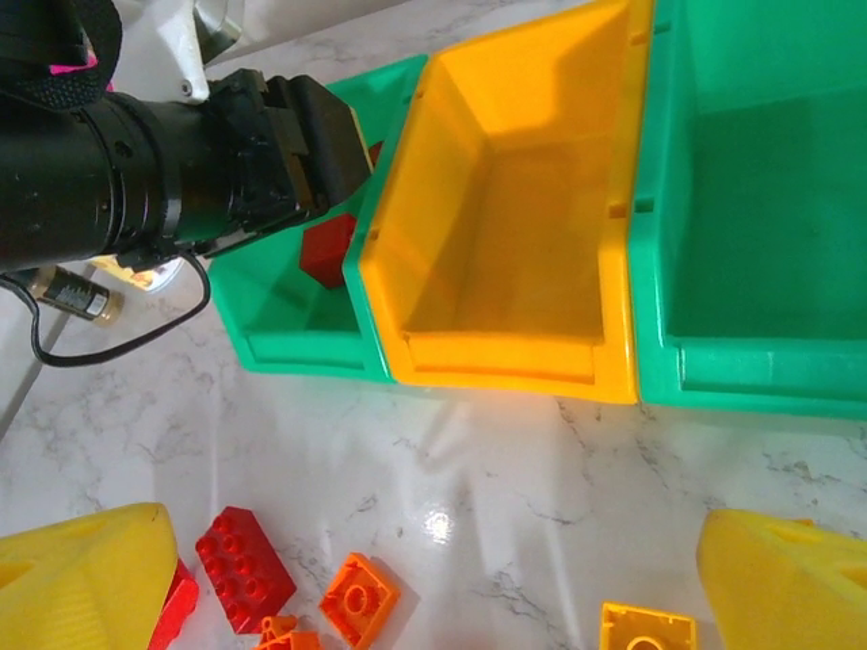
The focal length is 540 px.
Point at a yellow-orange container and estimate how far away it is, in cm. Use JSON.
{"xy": [495, 253], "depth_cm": 31.1}
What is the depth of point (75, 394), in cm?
49.5
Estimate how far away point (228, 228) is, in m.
0.226
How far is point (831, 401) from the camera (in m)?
0.177
